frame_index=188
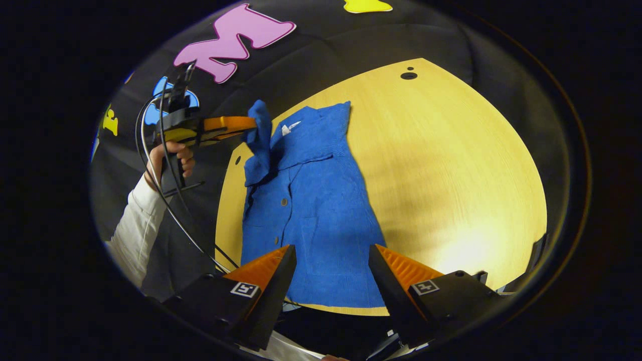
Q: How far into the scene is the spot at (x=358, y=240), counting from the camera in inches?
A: Looks like 10.6 inches.
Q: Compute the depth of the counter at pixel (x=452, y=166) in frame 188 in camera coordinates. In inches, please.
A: That's 8.4 inches.
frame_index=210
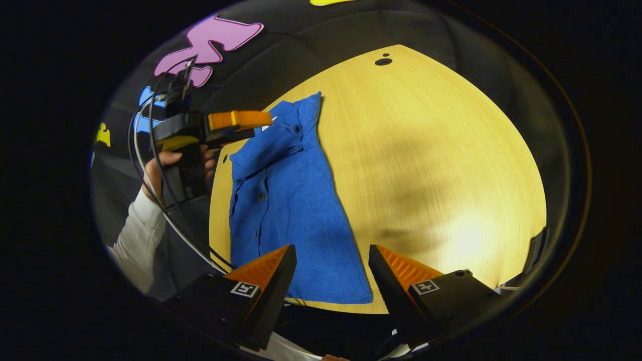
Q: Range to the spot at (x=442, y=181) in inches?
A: Maybe 7.1 inches.
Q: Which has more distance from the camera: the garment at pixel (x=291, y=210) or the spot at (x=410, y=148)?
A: My answer is the garment at pixel (x=291, y=210).
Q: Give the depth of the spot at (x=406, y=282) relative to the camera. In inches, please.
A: Its depth is about 2.8 inches.
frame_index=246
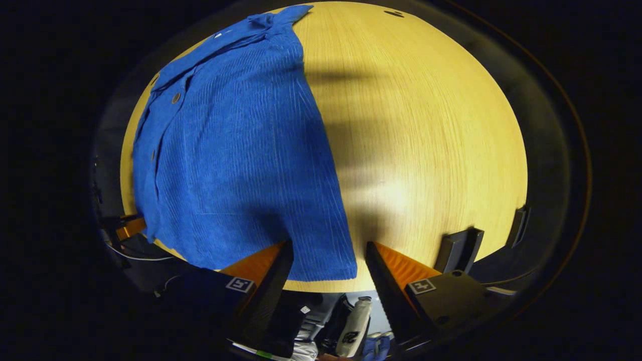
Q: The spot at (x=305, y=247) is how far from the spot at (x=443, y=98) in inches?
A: About 9.5 inches.
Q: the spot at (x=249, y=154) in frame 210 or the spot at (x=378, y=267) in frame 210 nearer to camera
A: It looks like the spot at (x=378, y=267) in frame 210 is nearer.
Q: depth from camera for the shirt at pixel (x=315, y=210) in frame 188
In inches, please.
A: 13.4 inches or so.
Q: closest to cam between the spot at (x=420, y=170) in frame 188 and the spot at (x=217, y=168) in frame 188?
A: The spot at (x=420, y=170) in frame 188, by the look of it.
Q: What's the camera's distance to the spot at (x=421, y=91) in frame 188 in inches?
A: Somewhere near 11.3 inches.
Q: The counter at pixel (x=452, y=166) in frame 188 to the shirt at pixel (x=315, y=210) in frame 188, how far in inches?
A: I get 11.5 inches.
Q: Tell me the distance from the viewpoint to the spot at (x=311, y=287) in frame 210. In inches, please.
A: The camera is 9.8 inches from the spot at (x=311, y=287) in frame 210.
